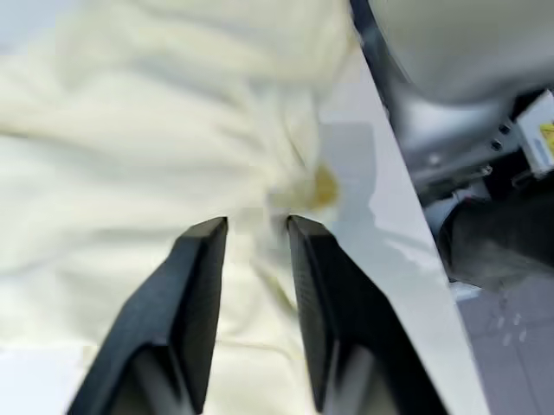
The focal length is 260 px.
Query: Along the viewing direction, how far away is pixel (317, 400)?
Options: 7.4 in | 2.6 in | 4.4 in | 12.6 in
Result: 2.6 in
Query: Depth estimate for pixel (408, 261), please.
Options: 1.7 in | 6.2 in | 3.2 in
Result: 6.2 in
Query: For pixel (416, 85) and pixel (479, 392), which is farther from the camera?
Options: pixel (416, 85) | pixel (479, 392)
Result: pixel (416, 85)
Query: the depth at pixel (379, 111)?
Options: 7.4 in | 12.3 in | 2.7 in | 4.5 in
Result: 7.4 in
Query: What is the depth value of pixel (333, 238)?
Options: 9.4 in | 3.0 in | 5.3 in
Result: 3.0 in
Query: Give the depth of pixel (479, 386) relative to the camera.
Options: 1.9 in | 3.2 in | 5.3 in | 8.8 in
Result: 5.3 in
